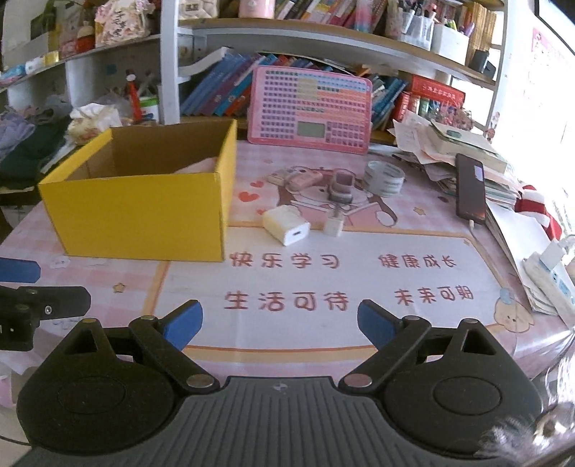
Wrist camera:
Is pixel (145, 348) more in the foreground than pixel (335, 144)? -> Yes.
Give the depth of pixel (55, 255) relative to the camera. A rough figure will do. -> 295 mm.
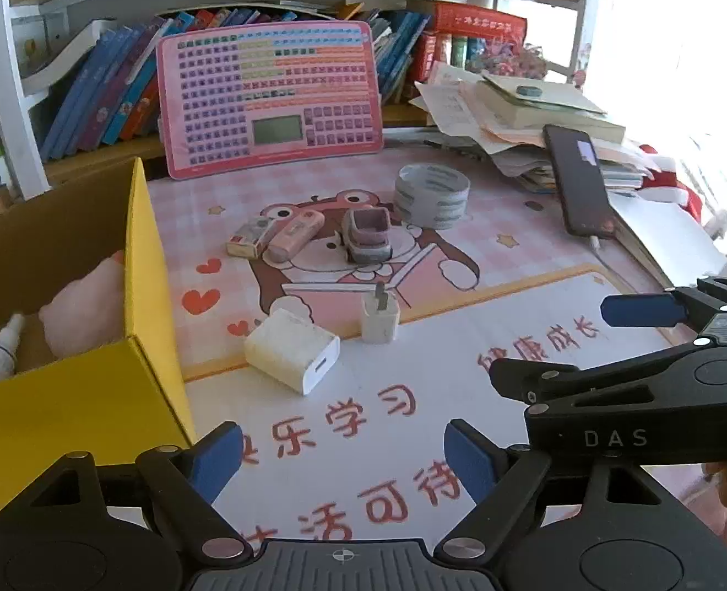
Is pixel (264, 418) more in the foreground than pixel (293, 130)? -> Yes.
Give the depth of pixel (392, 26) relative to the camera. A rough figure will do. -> 607 mm.
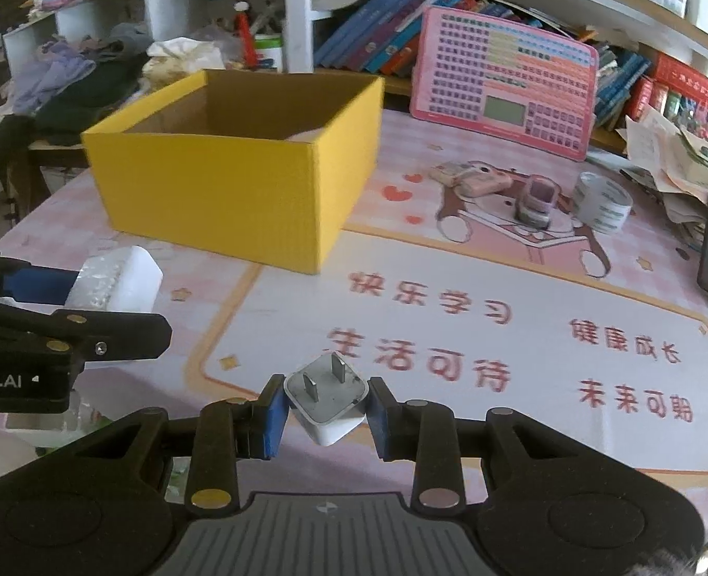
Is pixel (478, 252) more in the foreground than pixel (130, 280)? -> No.
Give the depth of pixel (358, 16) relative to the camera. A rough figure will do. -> 608 mm.
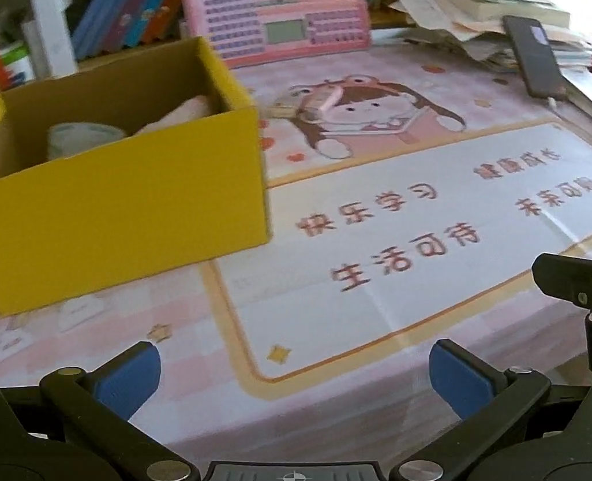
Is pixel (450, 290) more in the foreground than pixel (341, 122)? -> Yes.
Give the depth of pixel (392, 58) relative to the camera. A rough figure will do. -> 678 mm.
